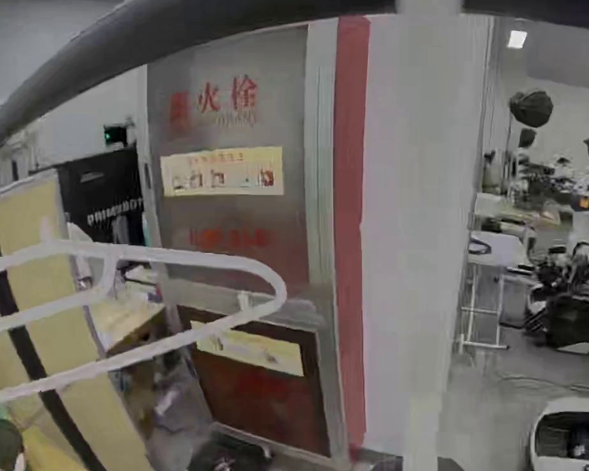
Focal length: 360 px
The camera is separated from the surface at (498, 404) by 1592mm.
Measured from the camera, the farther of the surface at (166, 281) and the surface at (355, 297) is the surface at (166, 281).
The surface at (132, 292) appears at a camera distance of 1780mm.
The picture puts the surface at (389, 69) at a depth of 921mm.
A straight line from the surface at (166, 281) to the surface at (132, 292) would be 647mm long.
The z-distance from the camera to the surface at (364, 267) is 1108mm.
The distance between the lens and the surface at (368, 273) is 1107mm.
